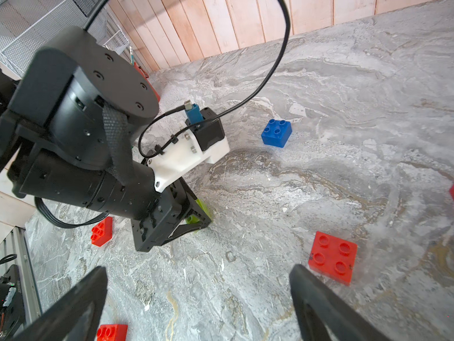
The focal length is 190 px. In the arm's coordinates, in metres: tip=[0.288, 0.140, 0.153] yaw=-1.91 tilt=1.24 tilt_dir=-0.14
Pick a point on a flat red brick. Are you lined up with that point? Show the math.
Flat red brick: at (332, 261)
Where the gripper would land, going straight down: (272, 314)
Gap right in the image ≈ 0.066 m
Gap up in the image ≈ 0.032 m
Image right, in the arm's axes = (cos(yaw), sin(yaw)) = (cos(-1.91), sin(-1.91)) = (-0.333, -0.943)
Image up, in the arm's axes = (-sin(yaw), cos(yaw)) = (0.943, -0.333)
Move = gap right × image right + gap up × image up = 0.066 × (-0.333, -0.943) + 0.032 × (0.943, -0.333) = (0.008, -0.073) m
Target = tip + move = (0.288, 0.140) + (0.008, -0.073) = (0.296, 0.067) m
Length of the move = √(0.008² + (-0.073)²) = 0.073 m
Lined up (within 0.02 m)? 0.073 ≥ 0.02, so no
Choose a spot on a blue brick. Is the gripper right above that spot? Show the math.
Blue brick: at (277, 133)
Where the gripper would land, going straight down: (272, 314)
Gap right in the image ≈ 0.061 m
Gap up in the image ≈ 0.194 m
Image right, in the arm's axes = (cos(yaw), sin(yaw)) = (cos(-1.91), sin(-1.91)) = (-0.333, -0.943)
Image up, in the arm's axes = (-sin(yaw), cos(yaw)) = (0.943, -0.333)
Move = gap right × image right + gap up × image up = 0.061 × (-0.333, -0.943) + 0.194 × (0.943, -0.333) = (0.163, -0.122) m
Target = tip + move = (0.288, 0.140) + (0.163, -0.122) = (0.451, 0.018) m
Length of the move = √(0.163² + (-0.122)²) = 0.204 m
Lined up (within 0.02 m)? 0.204 ≥ 0.02, so no
